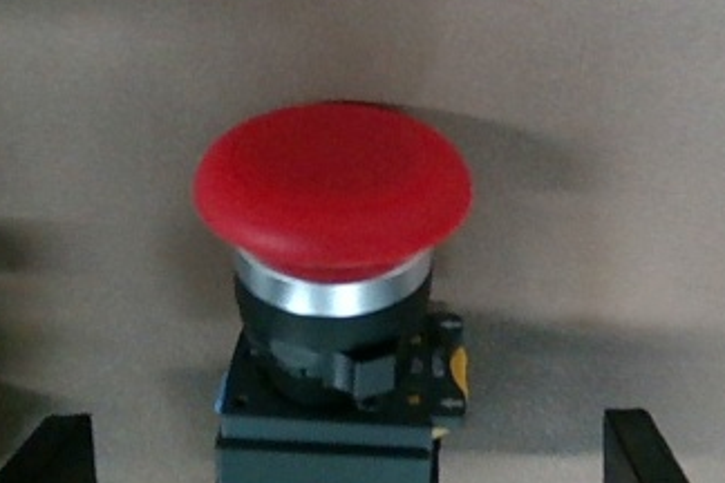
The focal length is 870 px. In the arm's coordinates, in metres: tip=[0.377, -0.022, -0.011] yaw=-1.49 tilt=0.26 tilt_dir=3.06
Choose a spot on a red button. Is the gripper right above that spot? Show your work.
Red button: pixel (334, 188)
Where the gripper would land: (348, 428)
Offset right in the image ≈ 0.003 m
Offset up in the image ≈ 0.063 m
Image right, in the arm's axes = (cos(yaw), sin(yaw)) = (cos(-1.49), sin(-1.49)) = (0.081, -0.997)
Image up, in the arm's axes = (-sin(yaw), cos(yaw)) = (0.997, 0.081)
Move = offset right × image right + offset up × image up = 0.003 × (0.081, -0.997) + 0.063 × (0.997, 0.081) = (0.063, 0.002) m
New position = tip + move = (0.377, -0.022) + (0.063, 0.002) = (0.440, -0.020) m
Length of the move = √(0.063² + 0.002²) = 0.063 m
Lined up (within 0.02 m)? 0.063 ≥ 0.02, so no
